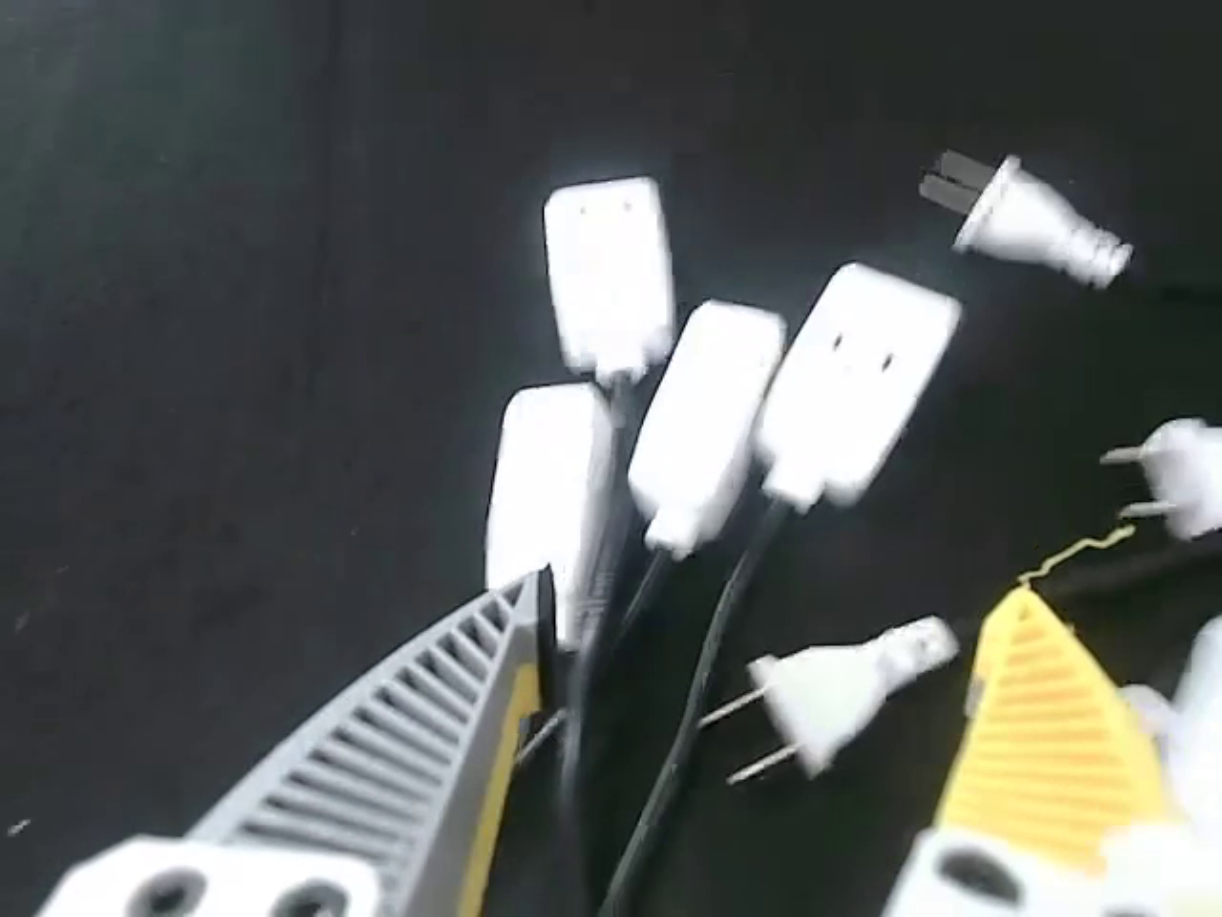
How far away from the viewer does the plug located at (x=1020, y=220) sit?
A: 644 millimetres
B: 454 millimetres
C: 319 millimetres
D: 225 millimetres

D

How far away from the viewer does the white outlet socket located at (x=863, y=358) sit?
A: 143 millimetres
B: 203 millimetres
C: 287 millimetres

B

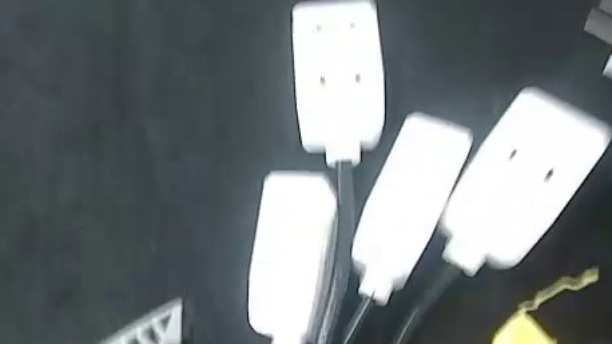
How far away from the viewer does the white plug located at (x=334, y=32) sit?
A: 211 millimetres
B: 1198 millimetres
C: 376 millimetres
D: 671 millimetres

A

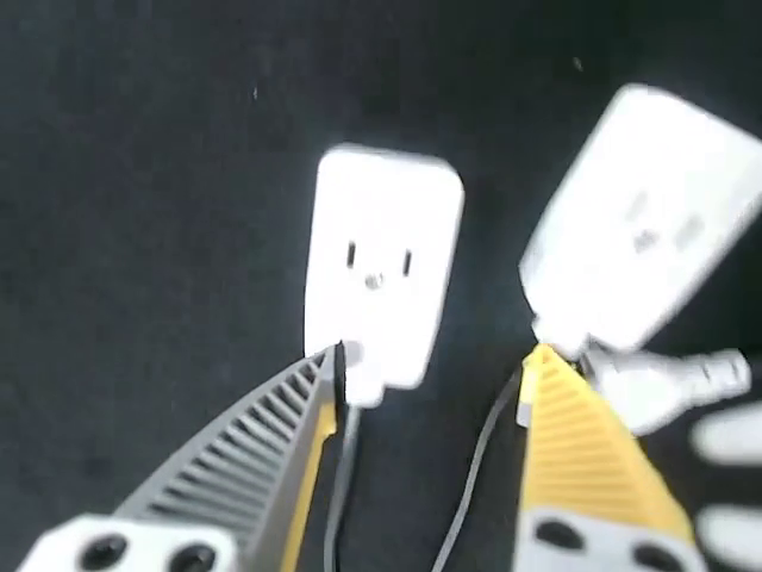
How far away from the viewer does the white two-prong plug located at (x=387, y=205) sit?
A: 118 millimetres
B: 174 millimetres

A

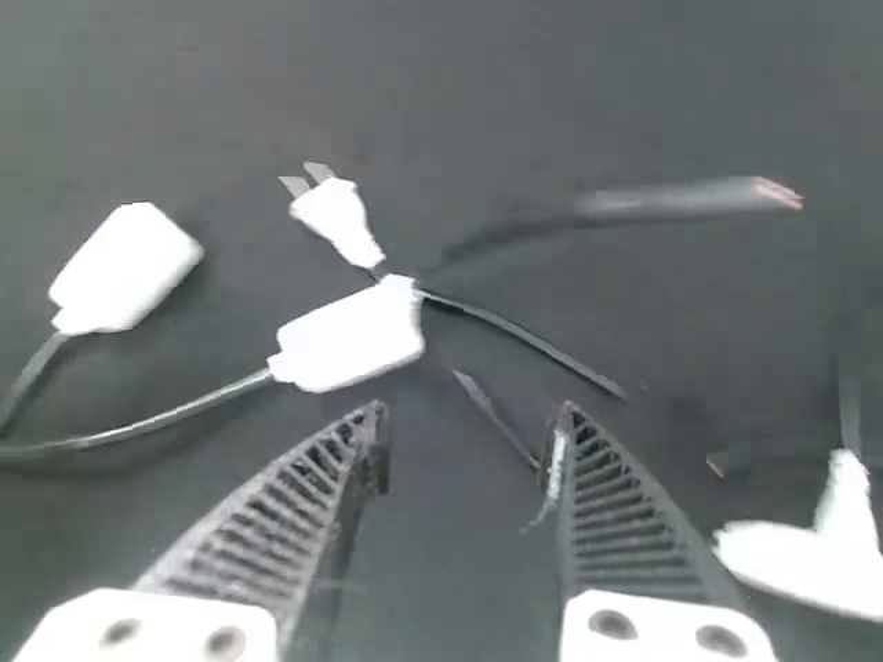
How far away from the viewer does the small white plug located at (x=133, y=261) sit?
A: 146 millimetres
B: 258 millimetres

B

